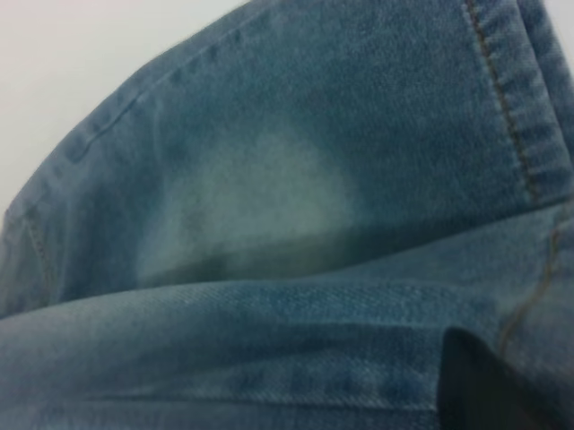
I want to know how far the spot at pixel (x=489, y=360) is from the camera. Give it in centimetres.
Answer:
10.7 centimetres
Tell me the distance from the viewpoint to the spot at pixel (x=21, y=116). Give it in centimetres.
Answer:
44.0 centimetres
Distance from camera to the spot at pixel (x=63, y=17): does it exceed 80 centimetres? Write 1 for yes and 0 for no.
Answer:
0
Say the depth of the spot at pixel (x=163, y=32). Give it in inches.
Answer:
13.1 inches
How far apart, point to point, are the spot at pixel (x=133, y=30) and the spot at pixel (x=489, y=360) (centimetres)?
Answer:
31.3 centimetres
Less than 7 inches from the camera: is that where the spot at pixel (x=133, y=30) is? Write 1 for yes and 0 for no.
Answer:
0
